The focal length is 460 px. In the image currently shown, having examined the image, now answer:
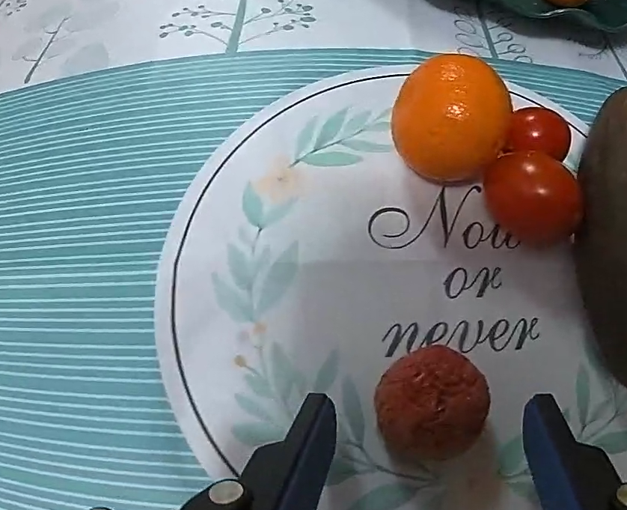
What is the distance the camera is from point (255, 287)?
15.0cm

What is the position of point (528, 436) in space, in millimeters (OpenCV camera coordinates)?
(54, 47, 102)

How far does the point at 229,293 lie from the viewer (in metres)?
0.150

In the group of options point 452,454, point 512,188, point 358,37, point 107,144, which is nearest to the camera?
point 452,454

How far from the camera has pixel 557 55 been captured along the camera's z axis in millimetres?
200

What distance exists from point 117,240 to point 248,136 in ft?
0.211

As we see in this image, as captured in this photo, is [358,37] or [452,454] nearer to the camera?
[452,454]

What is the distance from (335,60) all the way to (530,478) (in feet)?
0.608

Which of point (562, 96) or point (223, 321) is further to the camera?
point (562, 96)

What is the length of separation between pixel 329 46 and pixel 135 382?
16.4 centimetres

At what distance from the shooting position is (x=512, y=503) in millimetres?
114

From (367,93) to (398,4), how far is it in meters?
0.076

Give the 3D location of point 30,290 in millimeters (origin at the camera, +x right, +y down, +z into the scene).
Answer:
(-113, 11, 156)

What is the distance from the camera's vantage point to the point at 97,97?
19.8cm

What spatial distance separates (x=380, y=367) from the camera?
0.136 m

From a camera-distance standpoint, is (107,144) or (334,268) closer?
(334,268)

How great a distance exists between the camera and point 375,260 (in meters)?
0.152

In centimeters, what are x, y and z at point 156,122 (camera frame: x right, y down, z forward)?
(-7.0, -5.7, 18.7)

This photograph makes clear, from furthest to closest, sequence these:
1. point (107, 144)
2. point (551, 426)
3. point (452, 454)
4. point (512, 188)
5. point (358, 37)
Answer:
point (358, 37) → point (107, 144) → point (512, 188) → point (452, 454) → point (551, 426)

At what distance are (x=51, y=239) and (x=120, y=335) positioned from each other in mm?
56

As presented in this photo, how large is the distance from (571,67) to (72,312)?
24.9 centimetres

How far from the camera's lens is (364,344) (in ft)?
0.459

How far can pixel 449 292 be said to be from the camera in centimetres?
14.6
